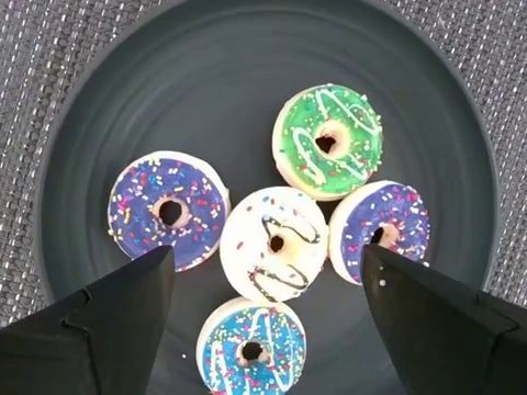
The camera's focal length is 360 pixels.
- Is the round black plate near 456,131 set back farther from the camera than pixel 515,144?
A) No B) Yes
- A)
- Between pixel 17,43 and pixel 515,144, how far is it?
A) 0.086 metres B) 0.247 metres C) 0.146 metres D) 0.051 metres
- B)
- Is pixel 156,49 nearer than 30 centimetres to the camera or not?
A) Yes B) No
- A)
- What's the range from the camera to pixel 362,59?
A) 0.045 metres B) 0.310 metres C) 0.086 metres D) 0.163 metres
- D)
